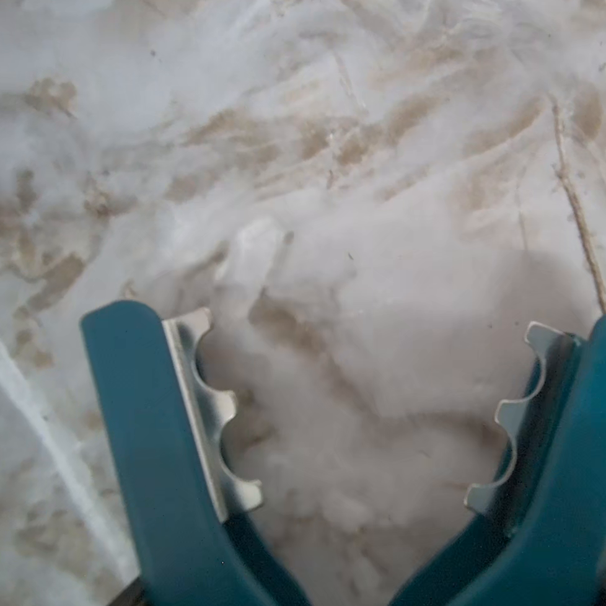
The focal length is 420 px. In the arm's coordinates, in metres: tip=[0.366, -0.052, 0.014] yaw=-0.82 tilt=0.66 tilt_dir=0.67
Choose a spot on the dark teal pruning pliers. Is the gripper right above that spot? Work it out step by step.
Dark teal pruning pliers: at (178, 499)
Where the gripper would land: (365, 573)
Error right in the picture ≈ -0.035 m
Error up in the picture ≈ 0.019 m
Picture right, in the arm's axes = (cos(yaw), sin(yaw)) = (cos(-0.82), sin(-0.82)) = (0.682, -0.731)
Picture up, in the arm's axes = (-sin(yaw), cos(yaw)) = (0.731, 0.682)
Move = error right · picture right + error up · picture up = -0.035 · (0.682, -0.731) + 0.019 · (0.731, 0.682) = (-0.010, 0.039) m
Target = tip + move = (0.366, -0.052) + (-0.010, 0.039) = (0.356, -0.013) m
Distance to move = √((-0.010)² + 0.039²) = 0.040 m
Lined up (within 0.02 m)? 0.040 ≥ 0.02, so no
